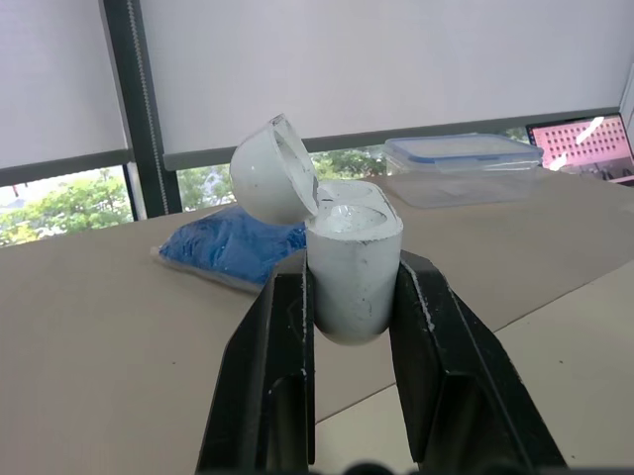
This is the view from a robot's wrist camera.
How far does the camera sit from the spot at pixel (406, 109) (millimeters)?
816 mm

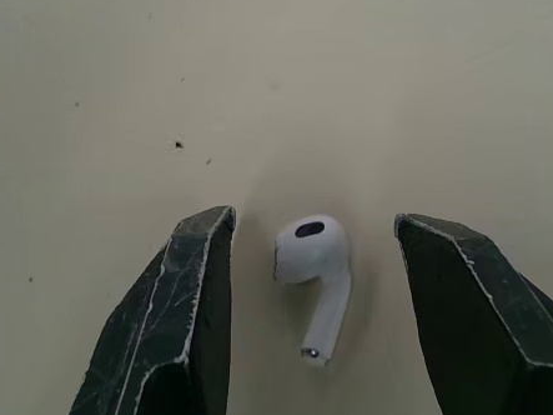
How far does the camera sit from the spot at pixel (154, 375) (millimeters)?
60 mm

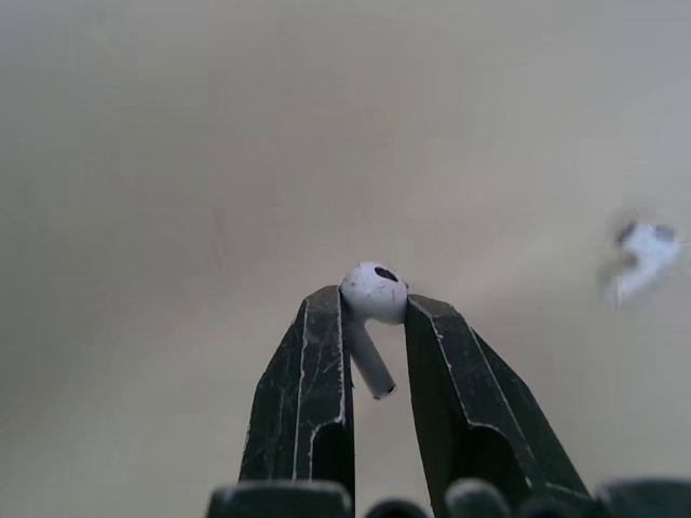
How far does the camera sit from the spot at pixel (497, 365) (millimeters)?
69 mm

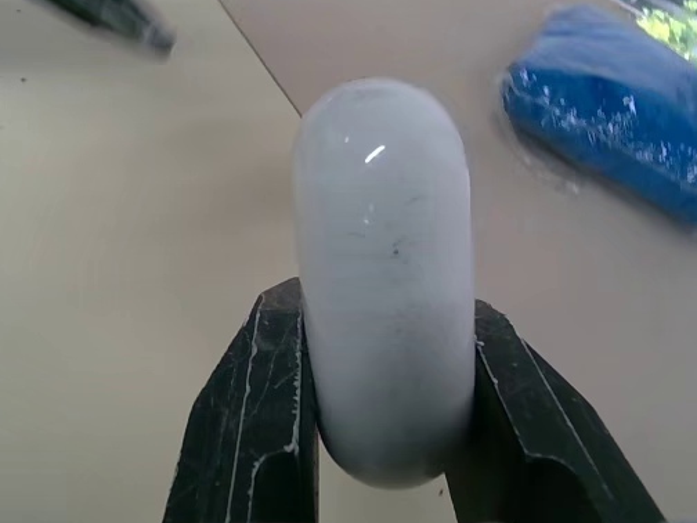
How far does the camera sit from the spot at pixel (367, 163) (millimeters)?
64 mm

